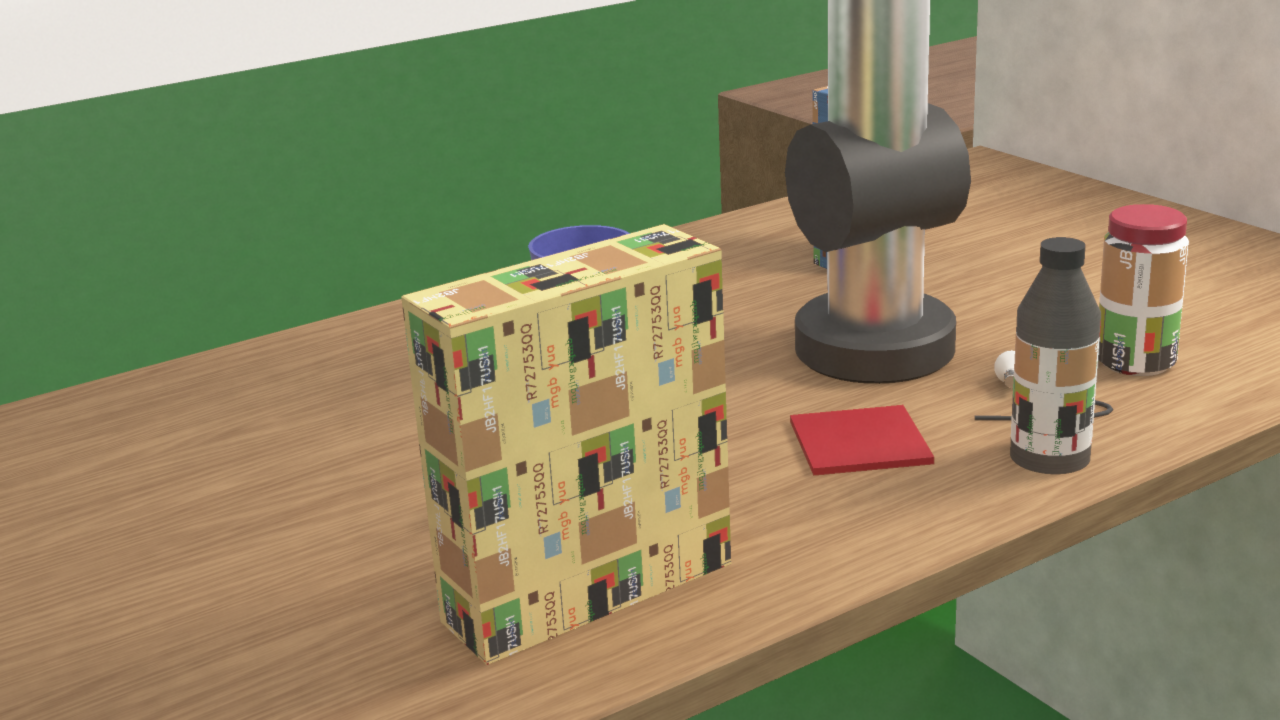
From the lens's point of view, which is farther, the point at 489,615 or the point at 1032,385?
the point at 1032,385

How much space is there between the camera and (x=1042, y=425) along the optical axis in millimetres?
1105

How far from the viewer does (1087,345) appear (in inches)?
42.58

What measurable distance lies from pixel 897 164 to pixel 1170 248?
220 mm

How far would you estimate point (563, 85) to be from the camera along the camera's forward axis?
512.8 centimetres

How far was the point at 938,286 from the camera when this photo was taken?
145.6 cm

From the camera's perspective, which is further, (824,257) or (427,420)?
(824,257)

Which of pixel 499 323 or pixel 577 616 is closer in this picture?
pixel 499 323

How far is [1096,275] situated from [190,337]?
229.9cm

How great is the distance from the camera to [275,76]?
17.889 feet

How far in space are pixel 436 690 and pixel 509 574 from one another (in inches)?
3.11

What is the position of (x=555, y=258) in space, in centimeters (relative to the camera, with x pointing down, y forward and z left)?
(-6.0, 93.8, 5.0)

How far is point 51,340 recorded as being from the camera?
3333 mm

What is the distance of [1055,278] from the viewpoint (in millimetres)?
1074

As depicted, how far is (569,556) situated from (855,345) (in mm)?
400

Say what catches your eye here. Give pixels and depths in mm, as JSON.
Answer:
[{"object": "tile", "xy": [860, 440], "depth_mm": 1168}, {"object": "bottle", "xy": [1055, 364], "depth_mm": 1084}]

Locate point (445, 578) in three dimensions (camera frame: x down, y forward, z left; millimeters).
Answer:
(133, 956, 118)

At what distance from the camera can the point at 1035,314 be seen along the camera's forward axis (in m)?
1.08
